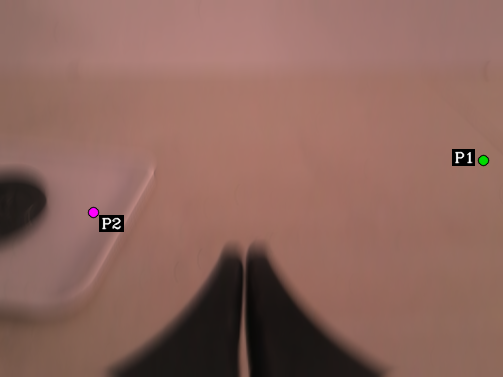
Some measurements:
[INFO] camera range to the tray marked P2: 37.0 cm
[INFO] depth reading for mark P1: 45.6 cm
